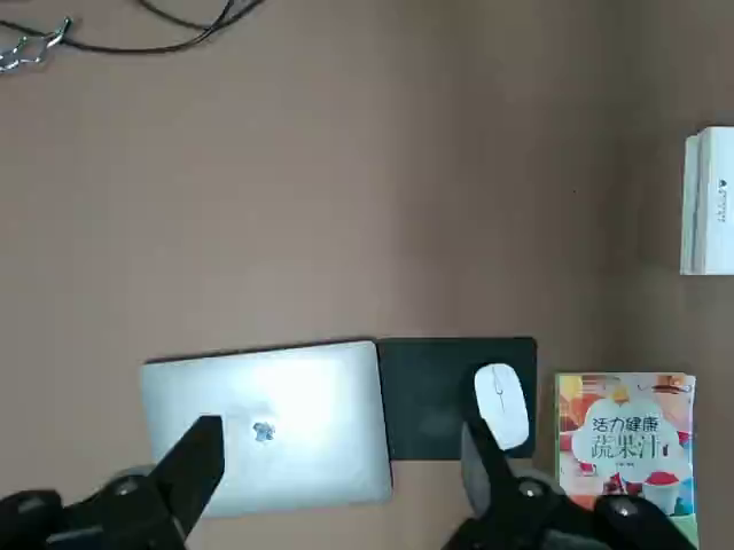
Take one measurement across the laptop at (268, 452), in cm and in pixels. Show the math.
Real span ≈ 20.9 cm
Endpoints: (258, 352), (274, 510)
Apparent span = √((274 - 258)² + (510 - 352)²) = 159 px
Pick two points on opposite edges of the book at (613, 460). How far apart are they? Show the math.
Real span ≈ 17.4 cm
Endpoints: (556, 461), (691, 459)
Apparent span = √((691 - 556)² + (461 - 459)²) = 135 px
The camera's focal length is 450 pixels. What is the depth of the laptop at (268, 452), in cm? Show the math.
Depth = focal length · real span / apparent span = 450 · 20.9 / 159 = 59.2 cm
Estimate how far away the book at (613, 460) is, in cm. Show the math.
Depth = focal length · real span / apparent span = 450 · 17.4 / 135 = 58.0 cm
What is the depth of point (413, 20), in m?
0.540
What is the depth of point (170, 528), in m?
0.079
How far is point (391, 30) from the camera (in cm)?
54.1
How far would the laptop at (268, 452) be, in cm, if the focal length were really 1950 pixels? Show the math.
Depth = focal length · real span / apparent span = 1950 · 20.9 / 159 = 256.3 cm
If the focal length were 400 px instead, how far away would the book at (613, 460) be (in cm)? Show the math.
Depth = focal length · real span / apparent span = 400 · 17.4 / 135 = 51.6 cm
